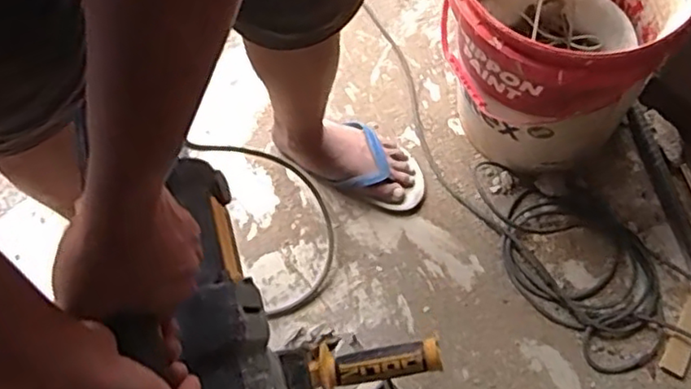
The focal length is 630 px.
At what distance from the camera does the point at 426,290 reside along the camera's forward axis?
96.3cm

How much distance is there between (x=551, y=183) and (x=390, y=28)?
42.1 centimetres

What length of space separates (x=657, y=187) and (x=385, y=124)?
0.465 metres

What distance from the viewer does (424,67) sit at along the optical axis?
3.626 feet

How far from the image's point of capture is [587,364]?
893mm

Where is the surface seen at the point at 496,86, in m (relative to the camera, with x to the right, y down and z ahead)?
(0.199, -0.142, 0.802)

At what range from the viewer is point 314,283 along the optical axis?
3.250 ft

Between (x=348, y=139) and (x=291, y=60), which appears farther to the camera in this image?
(x=348, y=139)

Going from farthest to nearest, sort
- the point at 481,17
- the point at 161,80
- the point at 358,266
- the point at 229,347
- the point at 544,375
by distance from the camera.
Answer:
1. the point at 358,266
2. the point at 544,375
3. the point at 481,17
4. the point at 229,347
5. the point at 161,80

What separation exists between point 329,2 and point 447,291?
513mm

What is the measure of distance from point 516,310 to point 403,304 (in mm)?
171

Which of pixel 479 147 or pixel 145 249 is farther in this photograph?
pixel 479 147

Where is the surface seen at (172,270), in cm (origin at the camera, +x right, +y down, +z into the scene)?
(-10.5, 4.6, 41.0)

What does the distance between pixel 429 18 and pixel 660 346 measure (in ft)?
2.245

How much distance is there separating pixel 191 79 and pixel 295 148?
628 millimetres

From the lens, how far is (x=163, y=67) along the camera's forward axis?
13.31 inches

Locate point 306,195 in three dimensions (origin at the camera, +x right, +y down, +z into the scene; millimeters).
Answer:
(-61, 1, 1046)

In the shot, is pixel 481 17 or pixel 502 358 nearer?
pixel 481 17

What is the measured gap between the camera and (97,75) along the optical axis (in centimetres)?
34.0

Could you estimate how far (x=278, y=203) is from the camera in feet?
3.448

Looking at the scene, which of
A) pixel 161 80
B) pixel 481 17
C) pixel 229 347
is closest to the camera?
pixel 161 80

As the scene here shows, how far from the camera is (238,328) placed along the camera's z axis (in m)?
0.503

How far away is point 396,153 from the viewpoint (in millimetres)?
1027
